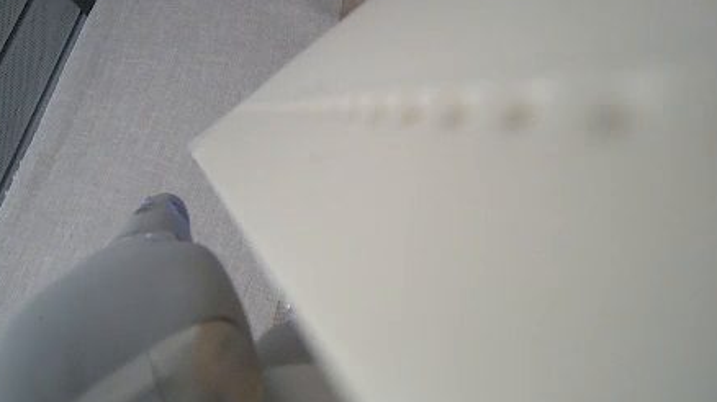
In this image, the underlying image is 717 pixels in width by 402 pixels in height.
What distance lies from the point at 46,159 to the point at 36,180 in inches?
1.58

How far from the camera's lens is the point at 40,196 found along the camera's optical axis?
2.114 ft

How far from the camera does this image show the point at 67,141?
67.5 cm

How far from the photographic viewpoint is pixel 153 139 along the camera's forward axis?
68.1 centimetres

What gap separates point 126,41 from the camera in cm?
73.8

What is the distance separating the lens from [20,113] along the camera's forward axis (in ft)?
4.034

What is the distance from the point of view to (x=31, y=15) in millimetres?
1247

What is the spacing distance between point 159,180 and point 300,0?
450mm

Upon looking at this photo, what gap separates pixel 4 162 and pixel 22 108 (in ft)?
0.606

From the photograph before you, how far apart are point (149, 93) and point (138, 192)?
7.45 inches

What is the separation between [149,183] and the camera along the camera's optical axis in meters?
0.658

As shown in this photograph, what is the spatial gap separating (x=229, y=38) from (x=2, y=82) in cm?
102.3

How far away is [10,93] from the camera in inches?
47.07

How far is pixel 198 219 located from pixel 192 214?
0.016 metres

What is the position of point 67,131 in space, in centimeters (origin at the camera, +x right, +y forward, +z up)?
(-56.4, 68.0, 12.4)

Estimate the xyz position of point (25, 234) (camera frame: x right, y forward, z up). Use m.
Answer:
(-0.596, 0.626, -0.055)

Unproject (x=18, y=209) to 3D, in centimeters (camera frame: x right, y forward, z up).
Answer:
(-61.9, 63.6, -1.5)

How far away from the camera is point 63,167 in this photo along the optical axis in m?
0.661
